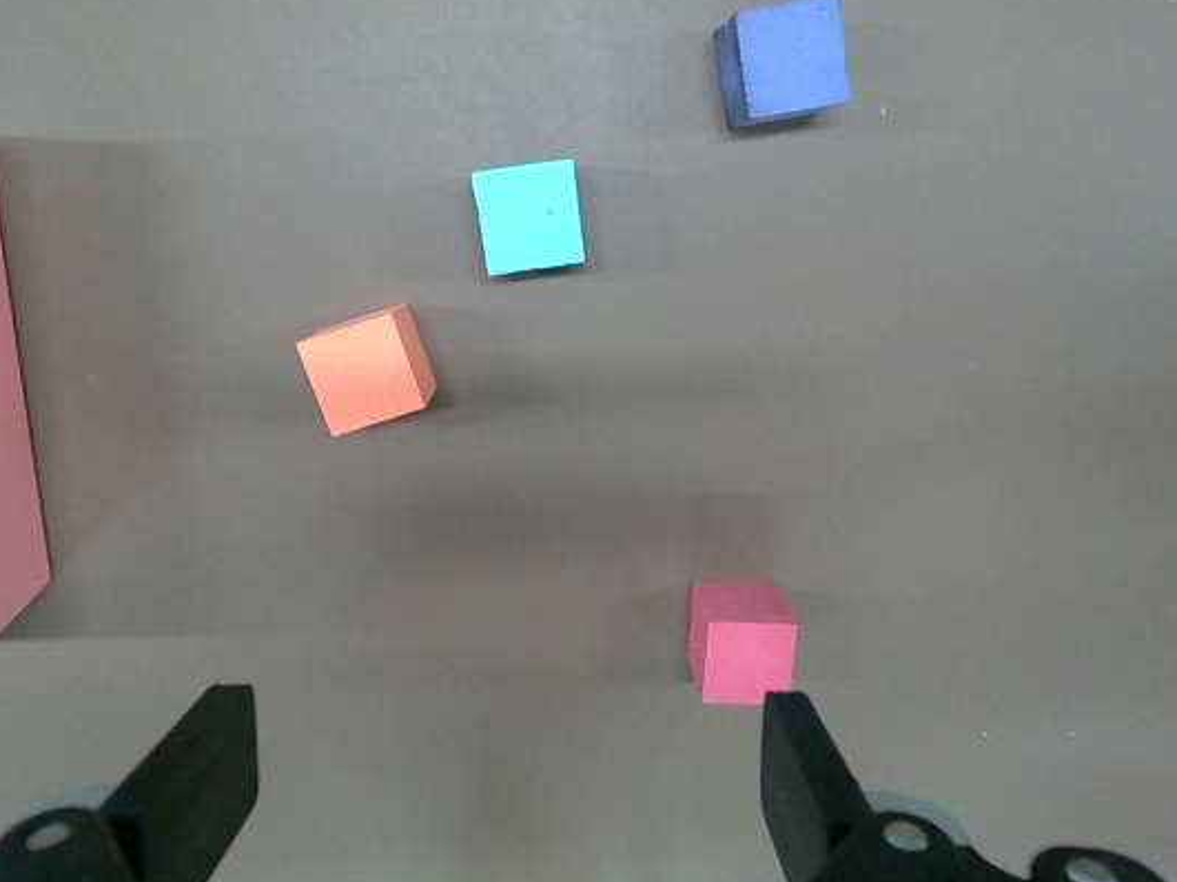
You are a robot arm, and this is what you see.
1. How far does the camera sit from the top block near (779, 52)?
47.4 cm
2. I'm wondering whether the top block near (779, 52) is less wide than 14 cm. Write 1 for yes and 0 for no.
1
